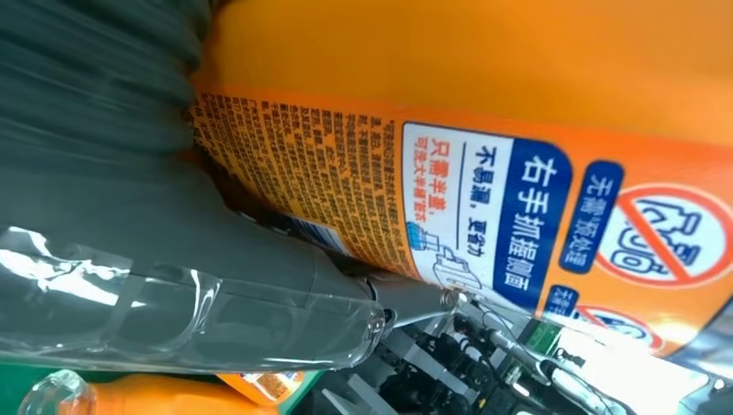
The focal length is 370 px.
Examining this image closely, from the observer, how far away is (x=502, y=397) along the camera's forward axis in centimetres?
129.3

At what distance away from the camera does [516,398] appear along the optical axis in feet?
4.176

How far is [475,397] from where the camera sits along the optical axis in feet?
4.357

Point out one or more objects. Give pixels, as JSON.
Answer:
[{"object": "printed back label", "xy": [484, 208]}]
